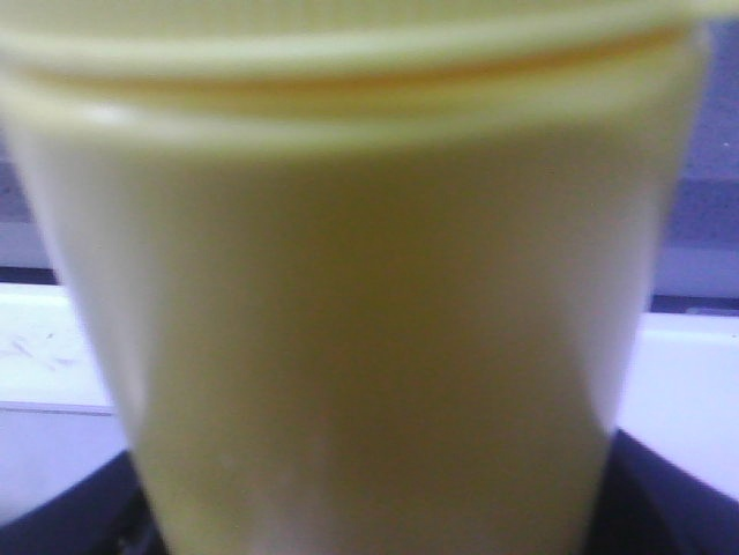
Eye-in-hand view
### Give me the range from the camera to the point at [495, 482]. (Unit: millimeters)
Maybe 76 millimeters.

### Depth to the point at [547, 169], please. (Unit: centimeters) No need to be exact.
16 centimeters from the camera.

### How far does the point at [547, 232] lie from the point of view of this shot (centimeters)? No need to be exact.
15 centimeters.

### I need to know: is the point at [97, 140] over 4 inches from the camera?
yes

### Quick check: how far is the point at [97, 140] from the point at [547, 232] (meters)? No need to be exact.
approx 0.15 meters

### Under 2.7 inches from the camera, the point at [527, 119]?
no

